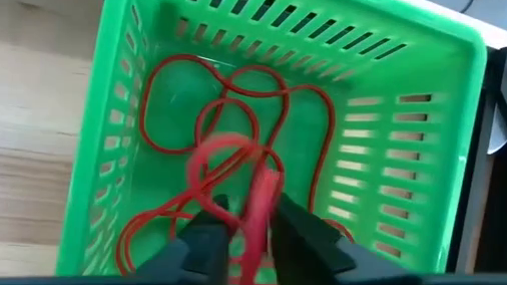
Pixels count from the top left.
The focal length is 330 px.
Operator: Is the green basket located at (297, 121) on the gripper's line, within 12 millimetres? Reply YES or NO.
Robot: NO.
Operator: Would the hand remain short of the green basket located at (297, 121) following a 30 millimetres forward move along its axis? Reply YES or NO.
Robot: YES.
